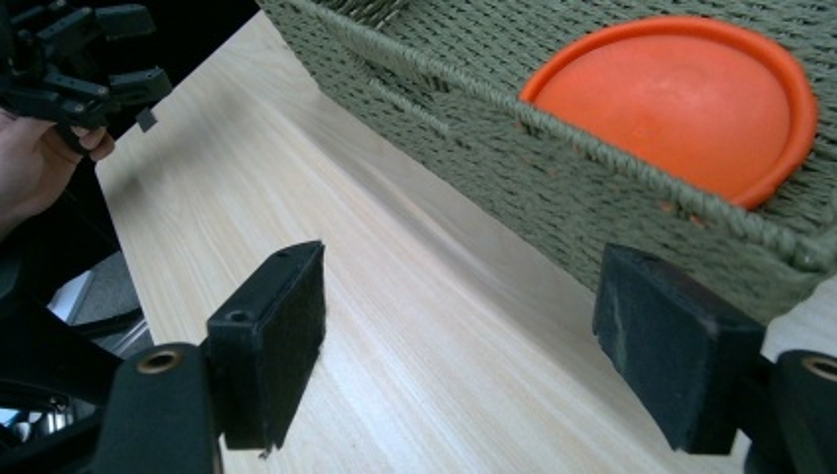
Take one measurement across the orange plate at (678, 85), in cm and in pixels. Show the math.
True size ≈ 13.5 cm
Edge pixels: (583, 38), (808, 150)
Size in pixels = √((808 - 583)² + (150 - 38)²) = 251 px
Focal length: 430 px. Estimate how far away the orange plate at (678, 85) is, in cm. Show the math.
Distance from the camera = focal length · true size / size in pixels = 430 · 13.5 / 251 = 23.1 cm
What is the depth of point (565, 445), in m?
0.204
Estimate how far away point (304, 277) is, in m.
0.086
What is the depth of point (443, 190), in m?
0.302
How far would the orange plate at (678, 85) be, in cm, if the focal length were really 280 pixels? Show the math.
Distance from the camera = focal length · true size / size in pixels = 280 · 13.5 / 251 = 15.1 cm
